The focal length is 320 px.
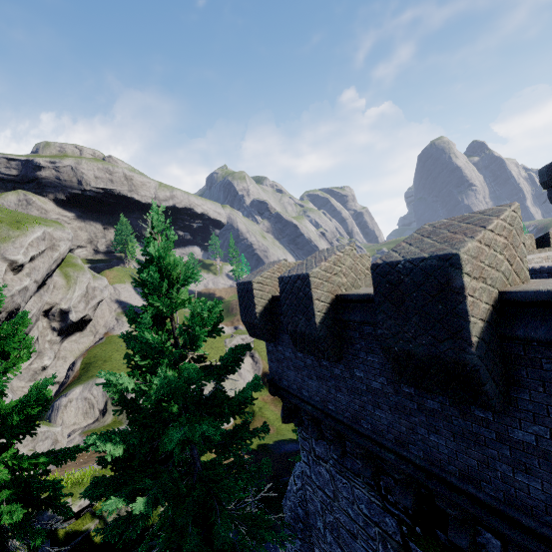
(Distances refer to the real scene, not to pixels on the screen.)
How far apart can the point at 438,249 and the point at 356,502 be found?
6571 millimetres

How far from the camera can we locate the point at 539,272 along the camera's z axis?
6.71 meters

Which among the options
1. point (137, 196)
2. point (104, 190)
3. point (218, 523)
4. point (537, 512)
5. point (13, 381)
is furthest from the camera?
point (137, 196)

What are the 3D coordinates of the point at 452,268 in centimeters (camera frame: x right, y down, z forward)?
(189, -8, 349)

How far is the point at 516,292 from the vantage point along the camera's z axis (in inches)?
137

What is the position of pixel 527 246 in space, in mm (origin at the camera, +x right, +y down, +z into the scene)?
(14585, -1713, 19021)

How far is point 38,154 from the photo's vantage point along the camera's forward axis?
76.2 m

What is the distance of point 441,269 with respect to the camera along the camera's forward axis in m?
3.61

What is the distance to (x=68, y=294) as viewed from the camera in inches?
1822

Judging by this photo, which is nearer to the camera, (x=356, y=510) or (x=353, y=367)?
(x=353, y=367)

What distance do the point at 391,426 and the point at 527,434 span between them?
2.14 m

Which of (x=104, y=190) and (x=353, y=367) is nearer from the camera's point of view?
(x=353, y=367)

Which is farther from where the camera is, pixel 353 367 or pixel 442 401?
pixel 353 367

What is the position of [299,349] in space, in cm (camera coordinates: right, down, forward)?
(53, 167, 720)

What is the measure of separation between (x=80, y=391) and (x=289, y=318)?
42720 mm

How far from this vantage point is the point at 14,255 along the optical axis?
32.6 m

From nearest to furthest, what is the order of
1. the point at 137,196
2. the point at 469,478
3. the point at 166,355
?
the point at 469,478 < the point at 166,355 < the point at 137,196

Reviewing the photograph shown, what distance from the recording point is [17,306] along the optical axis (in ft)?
105

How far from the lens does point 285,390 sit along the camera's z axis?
29.4 feet

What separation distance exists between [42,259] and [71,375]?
57.4 ft

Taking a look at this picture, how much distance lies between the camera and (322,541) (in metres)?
9.05

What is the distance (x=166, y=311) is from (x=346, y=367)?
5222mm

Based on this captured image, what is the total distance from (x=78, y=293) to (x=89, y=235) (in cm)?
3382
